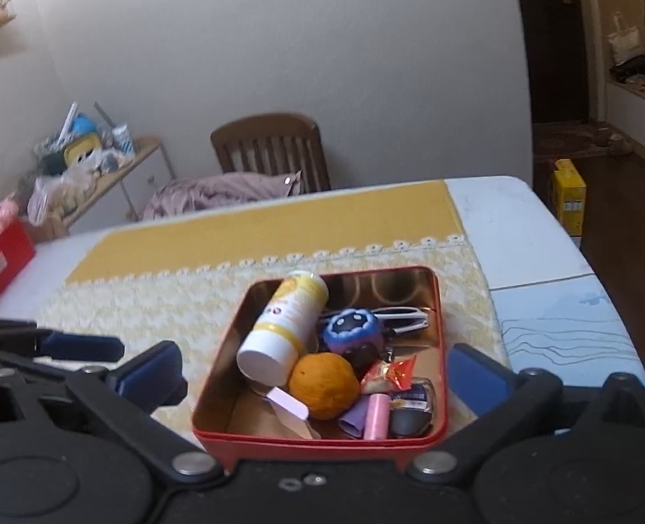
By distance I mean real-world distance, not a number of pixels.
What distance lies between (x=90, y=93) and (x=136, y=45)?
27.7cm

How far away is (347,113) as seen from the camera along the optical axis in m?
1.259

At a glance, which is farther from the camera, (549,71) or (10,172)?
(549,71)

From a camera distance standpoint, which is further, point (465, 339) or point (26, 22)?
point (26, 22)

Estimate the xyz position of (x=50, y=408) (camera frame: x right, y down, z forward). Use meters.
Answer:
(-0.058, 0.032, 0.069)

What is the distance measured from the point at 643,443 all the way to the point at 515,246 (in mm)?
448

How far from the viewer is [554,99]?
245.4cm

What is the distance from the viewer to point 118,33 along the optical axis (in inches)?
44.46

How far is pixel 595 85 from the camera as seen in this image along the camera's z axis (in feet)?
7.456

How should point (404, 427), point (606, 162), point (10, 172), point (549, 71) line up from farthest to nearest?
point (549, 71), point (606, 162), point (10, 172), point (404, 427)

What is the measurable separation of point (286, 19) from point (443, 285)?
104.8 centimetres

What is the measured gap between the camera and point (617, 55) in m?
2.004

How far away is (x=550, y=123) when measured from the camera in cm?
254.9

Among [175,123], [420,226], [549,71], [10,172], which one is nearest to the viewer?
[420,226]

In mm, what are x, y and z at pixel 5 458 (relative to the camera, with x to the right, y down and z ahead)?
(-51, 32, 45)

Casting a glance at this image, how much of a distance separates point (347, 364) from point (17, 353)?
0.235 metres

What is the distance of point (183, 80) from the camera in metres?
1.230

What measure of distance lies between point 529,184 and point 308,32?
0.921m

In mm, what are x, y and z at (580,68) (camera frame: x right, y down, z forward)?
(1886, -1392, 2291)

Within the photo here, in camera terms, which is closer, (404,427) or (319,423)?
(404,427)

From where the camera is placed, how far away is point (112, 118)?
1312 millimetres

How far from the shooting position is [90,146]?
1.151 meters

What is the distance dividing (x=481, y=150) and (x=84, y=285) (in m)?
1.230
